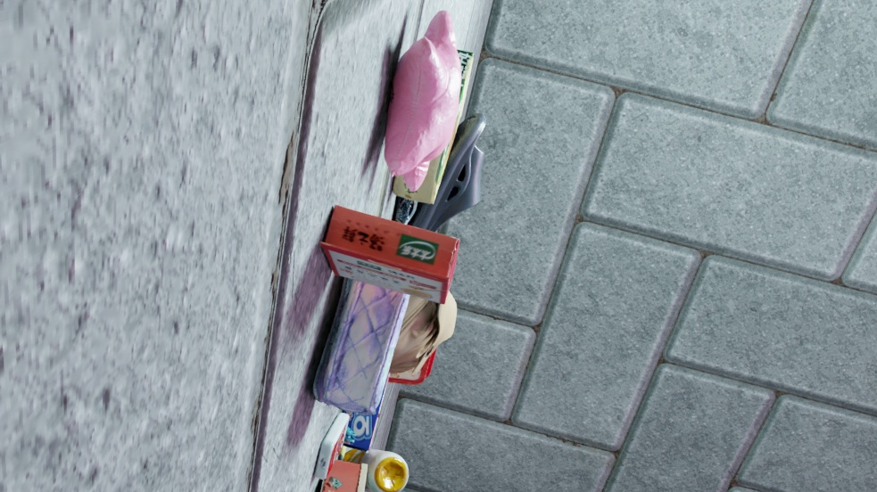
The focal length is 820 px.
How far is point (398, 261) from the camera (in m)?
0.706
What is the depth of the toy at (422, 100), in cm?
86.1
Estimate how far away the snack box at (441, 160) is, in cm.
117.3
